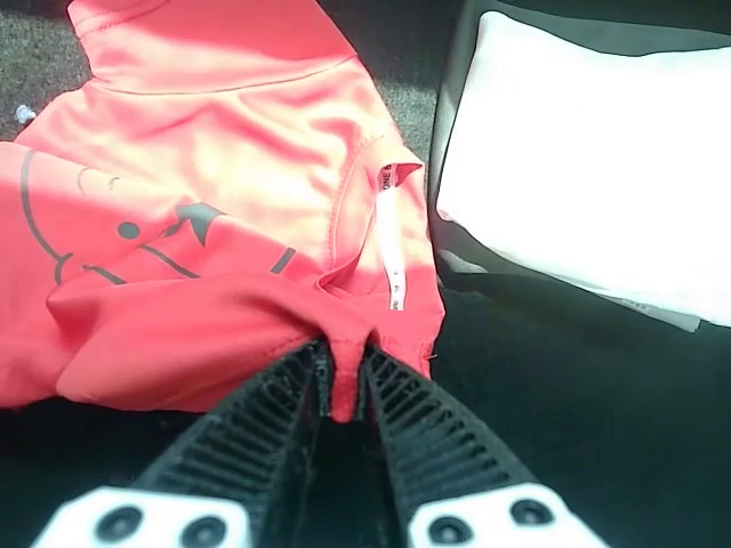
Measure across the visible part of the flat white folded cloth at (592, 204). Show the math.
Physical size ≈ 13.0 cm
Endpoints: (580, 286), (615, 55)
Size in the image = √((615 - 580)² + (286 - 55)²) = 234 px
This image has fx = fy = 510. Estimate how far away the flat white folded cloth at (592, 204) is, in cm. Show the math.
Distance from the camera = focal length × physical size / size in the image = 510 × 13.0 / 234 = 28.3 cm
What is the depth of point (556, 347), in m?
0.30
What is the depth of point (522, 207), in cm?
27.1
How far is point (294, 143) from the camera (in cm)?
23.8
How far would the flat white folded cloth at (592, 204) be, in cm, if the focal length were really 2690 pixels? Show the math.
Distance from the camera = focal length × physical size / size in the image = 2690 × 13.0 / 234 = 149.4 cm
